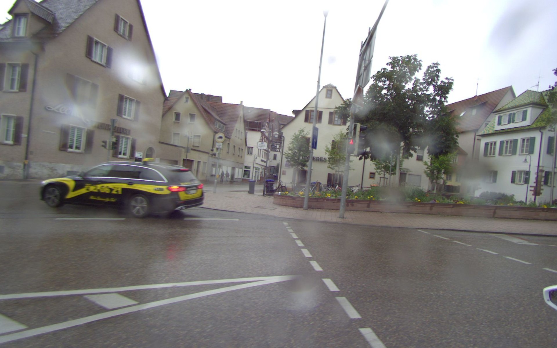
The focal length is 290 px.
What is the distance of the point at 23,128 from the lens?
17.6 m

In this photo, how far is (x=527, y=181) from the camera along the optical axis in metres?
28.9

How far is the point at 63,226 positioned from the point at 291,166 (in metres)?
25.0

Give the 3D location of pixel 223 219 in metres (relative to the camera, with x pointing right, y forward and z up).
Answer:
(-1.55, 7.78, -1.15)

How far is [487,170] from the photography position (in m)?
34.2

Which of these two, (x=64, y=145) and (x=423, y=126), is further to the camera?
(x=64, y=145)

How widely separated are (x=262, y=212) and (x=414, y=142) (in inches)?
342

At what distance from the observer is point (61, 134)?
18817 millimetres

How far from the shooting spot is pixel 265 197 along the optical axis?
51.8 ft

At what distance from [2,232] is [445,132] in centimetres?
1713

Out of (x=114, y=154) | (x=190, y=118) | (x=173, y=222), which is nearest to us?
(x=173, y=222)

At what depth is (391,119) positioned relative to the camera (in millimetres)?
14364

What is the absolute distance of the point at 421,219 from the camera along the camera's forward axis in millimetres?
9948

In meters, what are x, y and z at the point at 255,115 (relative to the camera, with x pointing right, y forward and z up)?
(-5.13, 57.52, 11.67)

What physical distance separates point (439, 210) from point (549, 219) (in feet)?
12.2

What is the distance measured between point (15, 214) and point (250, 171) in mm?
46798

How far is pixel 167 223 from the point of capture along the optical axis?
725 cm

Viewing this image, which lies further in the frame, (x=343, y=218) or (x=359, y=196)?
(x=359, y=196)

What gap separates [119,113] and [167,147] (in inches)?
264

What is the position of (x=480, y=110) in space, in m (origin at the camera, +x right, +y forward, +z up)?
(30.09, 43.01, 9.43)

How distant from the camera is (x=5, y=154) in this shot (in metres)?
17.9

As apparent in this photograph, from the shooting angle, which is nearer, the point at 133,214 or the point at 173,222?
the point at 173,222

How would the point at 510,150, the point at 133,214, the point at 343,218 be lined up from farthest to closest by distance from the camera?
the point at 510,150, the point at 343,218, the point at 133,214
